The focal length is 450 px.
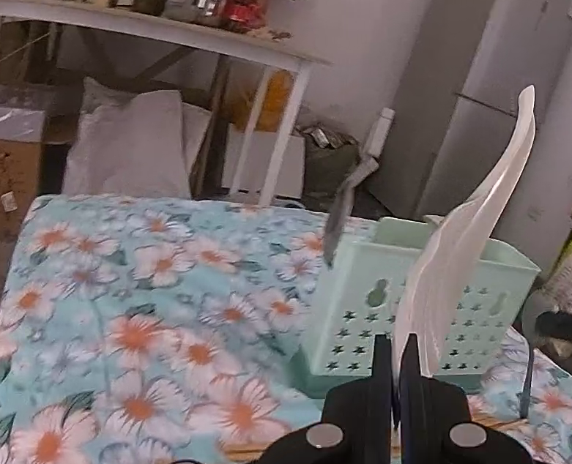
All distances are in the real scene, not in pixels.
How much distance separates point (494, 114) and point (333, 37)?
0.951 m

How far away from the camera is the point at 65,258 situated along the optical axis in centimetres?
41.7

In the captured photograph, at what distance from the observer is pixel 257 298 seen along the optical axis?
44.0 cm

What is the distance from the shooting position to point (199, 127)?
1694 mm

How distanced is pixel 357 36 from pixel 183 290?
7.390ft

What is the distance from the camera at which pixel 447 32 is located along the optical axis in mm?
2097

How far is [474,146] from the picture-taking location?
210.8cm

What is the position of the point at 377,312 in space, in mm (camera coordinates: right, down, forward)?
(68, 61, 330)

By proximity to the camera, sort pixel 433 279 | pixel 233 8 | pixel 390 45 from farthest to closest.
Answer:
pixel 390 45
pixel 233 8
pixel 433 279

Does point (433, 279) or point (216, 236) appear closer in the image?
point (433, 279)

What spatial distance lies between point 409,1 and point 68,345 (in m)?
2.556

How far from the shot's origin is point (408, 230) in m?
0.374

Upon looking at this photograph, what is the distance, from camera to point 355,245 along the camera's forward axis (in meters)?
0.302

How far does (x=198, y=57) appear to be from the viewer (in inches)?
77.19

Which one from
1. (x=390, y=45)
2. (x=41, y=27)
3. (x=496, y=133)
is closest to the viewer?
(x=41, y=27)

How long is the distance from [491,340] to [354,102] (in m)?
2.242

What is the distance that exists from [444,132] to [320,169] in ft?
2.120

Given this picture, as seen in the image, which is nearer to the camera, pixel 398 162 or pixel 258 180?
pixel 258 180

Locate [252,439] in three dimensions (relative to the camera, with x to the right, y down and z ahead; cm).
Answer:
(-2.9, 14.0, 28.6)

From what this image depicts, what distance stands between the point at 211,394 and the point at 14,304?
202 mm

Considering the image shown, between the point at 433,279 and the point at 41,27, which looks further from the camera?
the point at 41,27

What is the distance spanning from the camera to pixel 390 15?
2290 millimetres

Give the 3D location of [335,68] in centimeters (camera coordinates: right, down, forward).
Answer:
(23.9, -89.2, 234.1)
